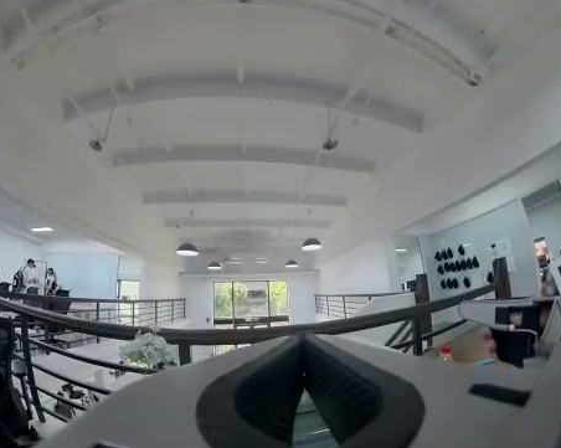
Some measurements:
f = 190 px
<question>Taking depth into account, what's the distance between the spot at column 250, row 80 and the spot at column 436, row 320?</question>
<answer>600 cm.</answer>
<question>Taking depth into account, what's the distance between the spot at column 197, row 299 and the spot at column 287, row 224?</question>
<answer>430 cm.</answer>
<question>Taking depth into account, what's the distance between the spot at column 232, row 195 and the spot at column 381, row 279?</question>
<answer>417 cm.</answer>
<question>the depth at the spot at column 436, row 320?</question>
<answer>329 cm.</answer>
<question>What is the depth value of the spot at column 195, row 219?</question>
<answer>552 cm.</answer>
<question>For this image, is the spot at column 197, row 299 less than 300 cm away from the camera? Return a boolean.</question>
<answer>False</answer>
